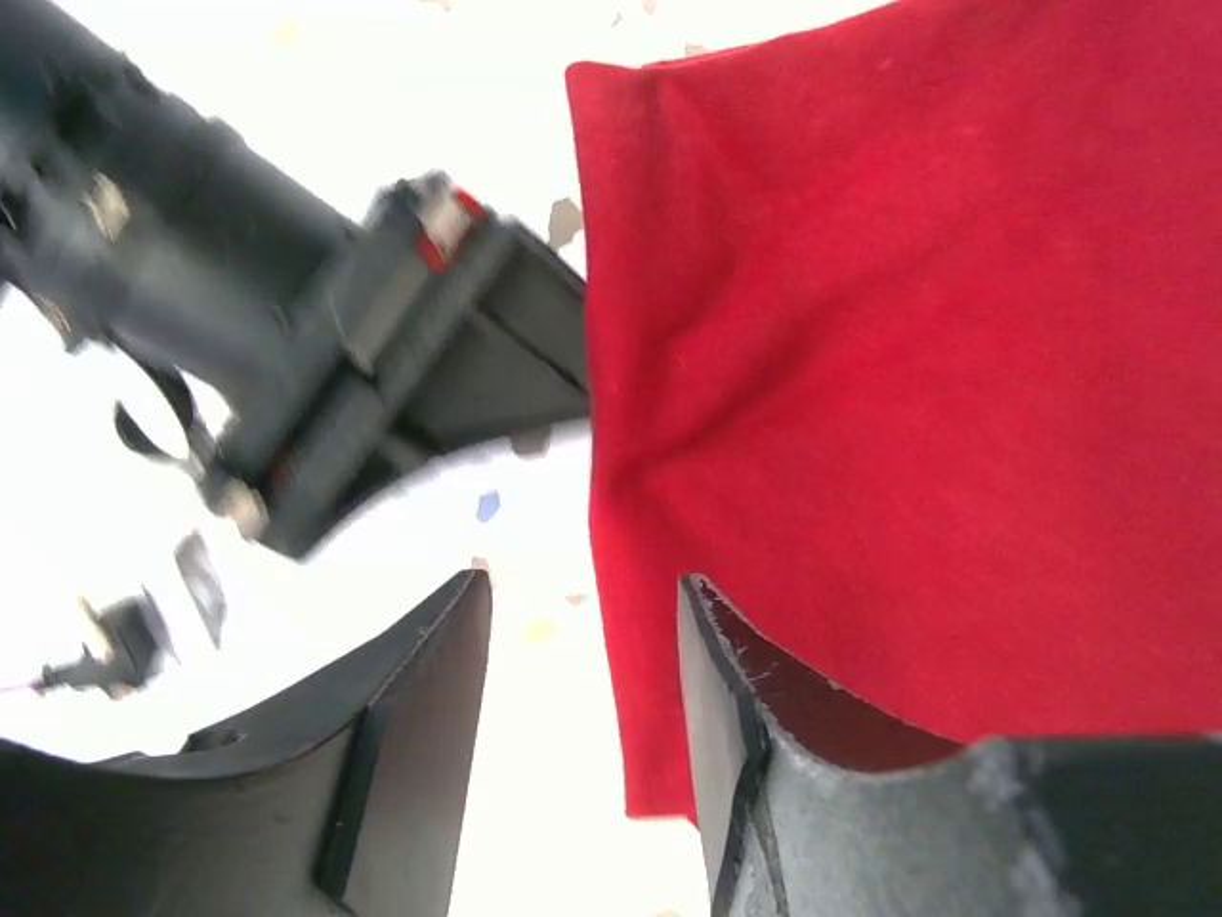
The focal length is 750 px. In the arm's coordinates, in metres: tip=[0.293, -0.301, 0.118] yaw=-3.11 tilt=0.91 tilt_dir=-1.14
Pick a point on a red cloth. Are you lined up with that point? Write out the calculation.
Red cloth: pixel (905, 243)
Spot straight below the gripper: (720, 539)
Error right in the picture ≈ 0.052 m
Error up in the picture ≈ 0.082 m
Picture right, in the arm's axes = (cos(yaw), sin(yaw)) = (cos(-3.11), sin(-3.11)) = (-1.000, -0.032)
Picture up, in the arm's axes = (-sin(yaw), cos(yaw)) = (0.032, -1.000)
Move = error right * picture right + error up * picture up = 0.052 * (-1.000, -0.032) + 0.082 * (0.032, -1.000) = (-0.049, -0.084) m
Target = tip + move = (0.293, -0.301) + (-0.049, -0.084) = (0.244, -0.385) m
Distance to move = sqrt((-0.049)^2 + (-0.084)^2) = 0.097 m
Lined up (within 0.02 m)? 0.097 >= 0.02, so no
